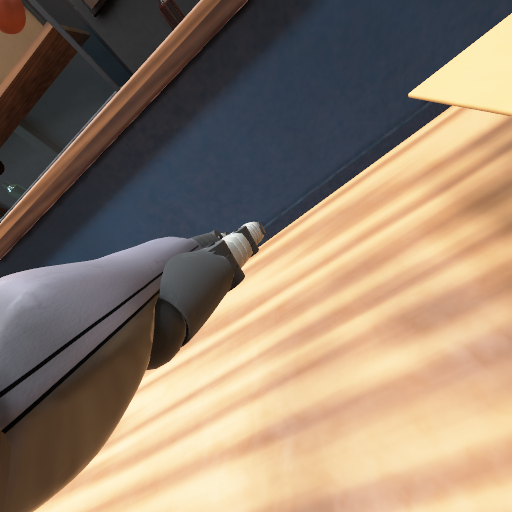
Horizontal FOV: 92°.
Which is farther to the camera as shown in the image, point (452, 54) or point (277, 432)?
point (452, 54)

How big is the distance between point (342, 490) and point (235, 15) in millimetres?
1458

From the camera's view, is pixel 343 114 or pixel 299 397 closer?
pixel 299 397

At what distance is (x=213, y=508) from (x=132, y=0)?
2862 millimetres

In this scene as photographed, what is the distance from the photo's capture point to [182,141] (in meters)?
1.262

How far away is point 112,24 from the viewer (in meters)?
1.912

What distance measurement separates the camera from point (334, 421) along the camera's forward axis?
25.1cm

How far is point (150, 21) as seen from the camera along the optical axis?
1.946 meters

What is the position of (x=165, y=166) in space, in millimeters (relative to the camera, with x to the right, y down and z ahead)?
(-486, -480, 1318)

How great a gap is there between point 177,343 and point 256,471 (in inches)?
11.24

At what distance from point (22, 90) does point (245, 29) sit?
111.9 cm

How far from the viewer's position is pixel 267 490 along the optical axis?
9.93 inches

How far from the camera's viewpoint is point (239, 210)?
1.580 meters

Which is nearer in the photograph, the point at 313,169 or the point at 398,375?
the point at 398,375

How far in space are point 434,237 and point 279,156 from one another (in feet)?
4.120

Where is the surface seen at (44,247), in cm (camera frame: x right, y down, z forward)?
(-124.7, -5.0, 144.9)

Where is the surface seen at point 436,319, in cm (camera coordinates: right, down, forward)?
(18.2, 6.4, 24.8)

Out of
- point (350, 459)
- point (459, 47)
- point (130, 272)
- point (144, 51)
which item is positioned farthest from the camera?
point (144, 51)

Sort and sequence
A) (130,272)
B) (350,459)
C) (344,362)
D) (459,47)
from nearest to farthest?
(130,272) → (350,459) → (344,362) → (459,47)

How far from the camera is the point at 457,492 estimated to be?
18.1cm

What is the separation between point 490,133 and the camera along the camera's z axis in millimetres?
328

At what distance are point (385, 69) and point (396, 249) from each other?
4.676 feet

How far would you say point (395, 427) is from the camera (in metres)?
0.221
